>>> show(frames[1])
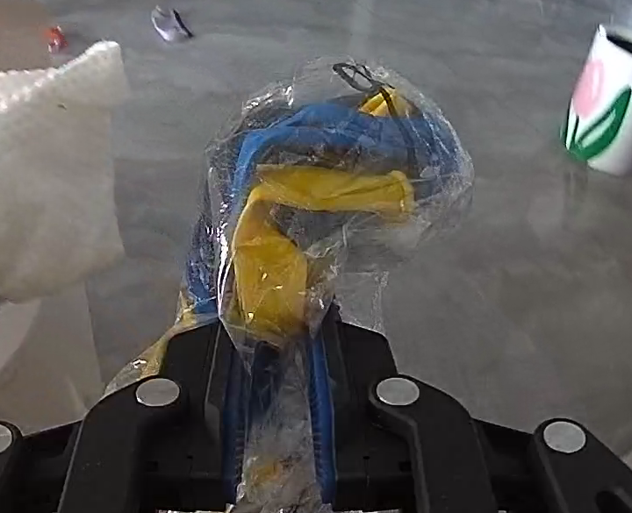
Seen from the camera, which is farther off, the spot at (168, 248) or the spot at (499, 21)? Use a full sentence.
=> Of the pair the spot at (168, 248) and the spot at (499, 21), the one farther out is the spot at (499, 21).
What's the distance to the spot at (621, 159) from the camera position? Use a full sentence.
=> The image puts the spot at (621, 159) at a depth of 109.9 centimetres.
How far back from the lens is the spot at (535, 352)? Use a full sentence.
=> The estimated depth of the spot at (535, 352) from the camera is 76.9 centimetres.
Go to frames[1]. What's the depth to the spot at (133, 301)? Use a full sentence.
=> The spot at (133, 301) has a depth from the camera of 76.9 centimetres.
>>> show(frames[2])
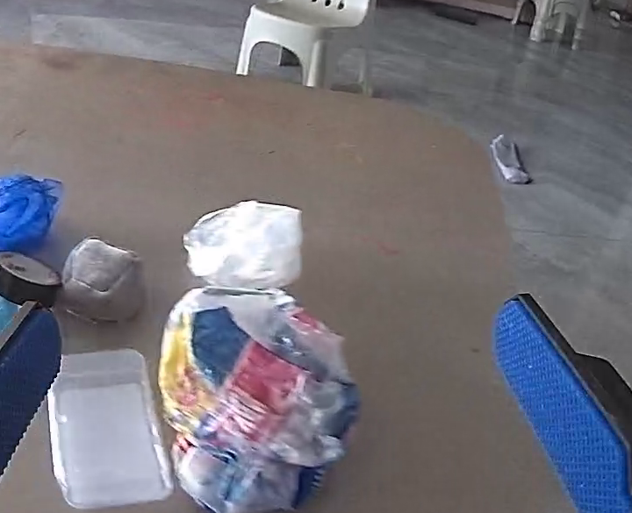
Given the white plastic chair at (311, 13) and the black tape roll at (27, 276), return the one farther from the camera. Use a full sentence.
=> For the white plastic chair at (311, 13) versus the black tape roll at (27, 276), the deeper object is the white plastic chair.
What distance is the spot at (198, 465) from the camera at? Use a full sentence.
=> The range from the camera to the spot at (198, 465) is 22.2 centimetres.
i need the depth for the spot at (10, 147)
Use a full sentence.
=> In this image, the depth of the spot at (10, 147) is roughly 44.1 centimetres.
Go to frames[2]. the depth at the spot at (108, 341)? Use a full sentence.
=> The spot at (108, 341) sits 30.7 centimetres from the camera.
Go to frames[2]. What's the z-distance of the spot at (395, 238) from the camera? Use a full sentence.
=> The depth of the spot at (395, 238) is 42.7 centimetres.
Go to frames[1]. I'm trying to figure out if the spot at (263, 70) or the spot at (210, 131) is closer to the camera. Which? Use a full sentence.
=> For the spot at (263, 70) versus the spot at (210, 131), closer to the camera is the spot at (210, 131).
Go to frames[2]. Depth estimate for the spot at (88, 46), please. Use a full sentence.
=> The spot at (88, 46) sits 175.4 centimetres from the camera.
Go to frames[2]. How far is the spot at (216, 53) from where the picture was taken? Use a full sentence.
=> The spot at (216, 53) appears at a camera distance of 182.7 centimetres.
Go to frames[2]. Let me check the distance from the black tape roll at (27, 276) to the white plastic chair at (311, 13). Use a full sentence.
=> The segment joining the black tape roll at (27, 276) and the white plastic chair at (311, 13) has a length of 133.1 centimetres.
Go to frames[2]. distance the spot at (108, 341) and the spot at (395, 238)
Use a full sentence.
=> The direct distance between the spot at (108, 341) and the spot at (395, 238) works out to 23.1 centimetres.
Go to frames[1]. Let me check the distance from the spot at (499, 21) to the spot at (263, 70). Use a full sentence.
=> Between the spot at (499, 21) and the spot at (263, 70), the distance is 97.3 centimetres.
